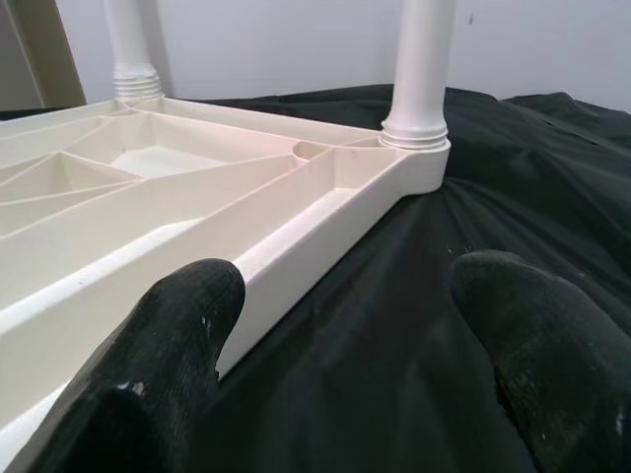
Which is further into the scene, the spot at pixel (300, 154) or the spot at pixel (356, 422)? spot at pixel (300, 154)
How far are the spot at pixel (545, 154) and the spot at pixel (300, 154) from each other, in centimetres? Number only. 18.6
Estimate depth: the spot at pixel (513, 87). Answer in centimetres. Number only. 52.2
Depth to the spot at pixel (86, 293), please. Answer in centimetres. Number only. 14.8
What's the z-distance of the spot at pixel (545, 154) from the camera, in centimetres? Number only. 30.0
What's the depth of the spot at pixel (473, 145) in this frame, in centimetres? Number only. 33.3
